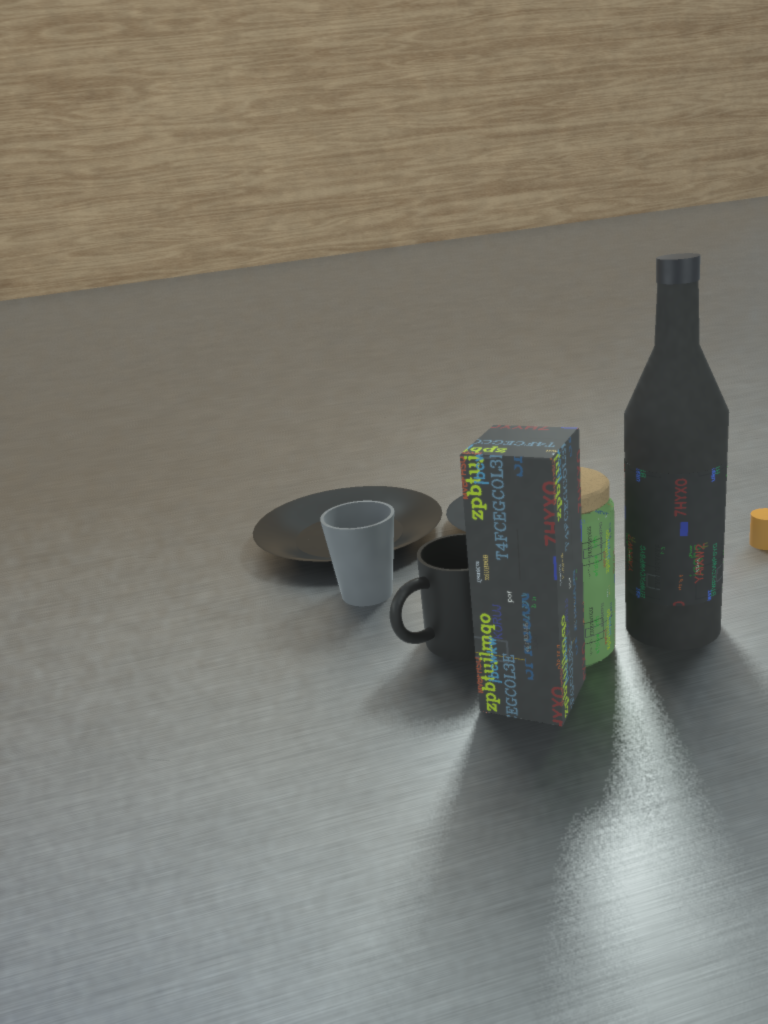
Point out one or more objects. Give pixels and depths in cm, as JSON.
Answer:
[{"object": "plate", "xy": [305, 530], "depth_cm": 101.5}, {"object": "box", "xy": [526, 569], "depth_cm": 59.8}]

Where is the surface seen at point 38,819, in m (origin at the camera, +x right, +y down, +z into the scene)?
(-0.234, 0.208, 0.602)

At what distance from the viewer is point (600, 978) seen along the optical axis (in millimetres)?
444

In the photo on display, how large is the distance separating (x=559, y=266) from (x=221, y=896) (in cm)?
260.9

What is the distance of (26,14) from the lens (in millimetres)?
3356

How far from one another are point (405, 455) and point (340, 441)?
13.7cm

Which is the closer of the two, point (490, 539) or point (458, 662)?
point (490, 539)

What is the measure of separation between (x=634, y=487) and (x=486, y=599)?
0.158 metres

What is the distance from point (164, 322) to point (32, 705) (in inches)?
80.98

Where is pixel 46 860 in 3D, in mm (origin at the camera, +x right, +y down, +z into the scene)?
(-214, 221, 565)

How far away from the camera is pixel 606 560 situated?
67.2 centimetres

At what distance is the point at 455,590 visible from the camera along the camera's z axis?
706mm

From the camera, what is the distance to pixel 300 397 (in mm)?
1611

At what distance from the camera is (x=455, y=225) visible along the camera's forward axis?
13.220ft

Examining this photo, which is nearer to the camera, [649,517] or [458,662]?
[649,517]

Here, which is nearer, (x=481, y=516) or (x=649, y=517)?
(x=481, y=516)

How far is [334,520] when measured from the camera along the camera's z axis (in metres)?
0.851

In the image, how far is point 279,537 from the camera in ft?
3.237
